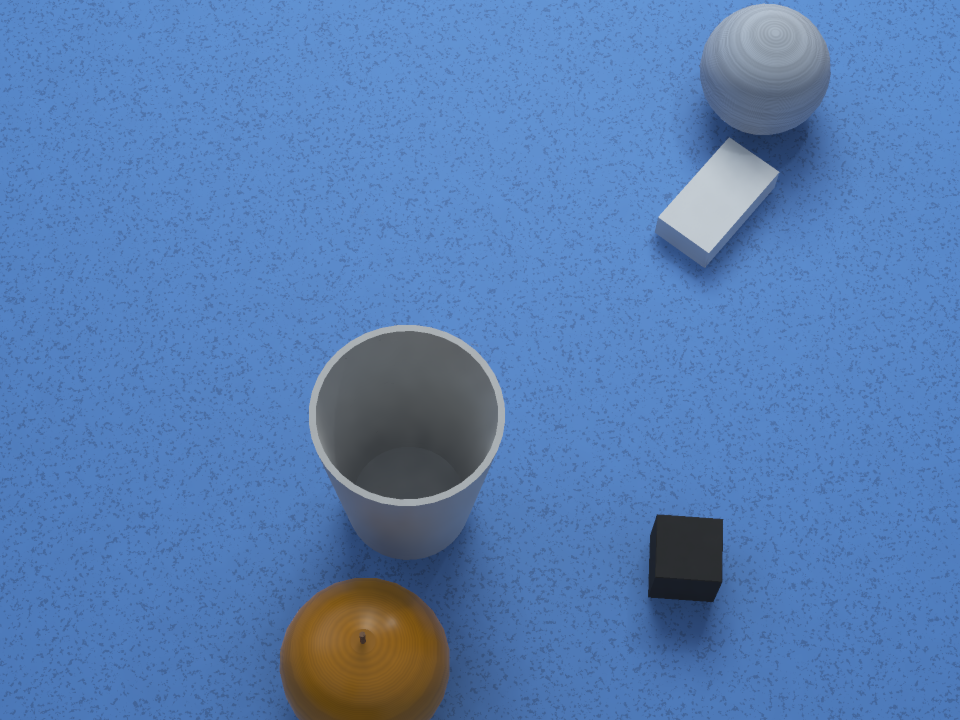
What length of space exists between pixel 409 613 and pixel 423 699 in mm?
37

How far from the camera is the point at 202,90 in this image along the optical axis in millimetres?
1033

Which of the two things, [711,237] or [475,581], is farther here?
[711,237]

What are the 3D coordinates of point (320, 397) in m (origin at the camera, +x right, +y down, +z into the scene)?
(-0.069, 0.016, 0.849)

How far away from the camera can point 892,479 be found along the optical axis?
0.953 metres

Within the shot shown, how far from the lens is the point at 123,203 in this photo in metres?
1.004

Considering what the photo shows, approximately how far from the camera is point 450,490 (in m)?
0.828

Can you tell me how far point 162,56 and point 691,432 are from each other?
0.345m

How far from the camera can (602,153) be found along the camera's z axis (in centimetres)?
102.4

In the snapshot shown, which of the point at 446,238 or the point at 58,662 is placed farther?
the point at 446,238

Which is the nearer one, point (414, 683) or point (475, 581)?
point (414, 683)

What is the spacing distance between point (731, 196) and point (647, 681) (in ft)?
0.831

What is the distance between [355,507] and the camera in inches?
33.79

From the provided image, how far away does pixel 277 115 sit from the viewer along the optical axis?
102.8 cm

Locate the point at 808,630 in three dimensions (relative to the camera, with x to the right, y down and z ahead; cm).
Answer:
(15.4, 12.7, 92.0)

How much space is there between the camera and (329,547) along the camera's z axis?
0.931m

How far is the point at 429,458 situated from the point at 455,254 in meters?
0.114
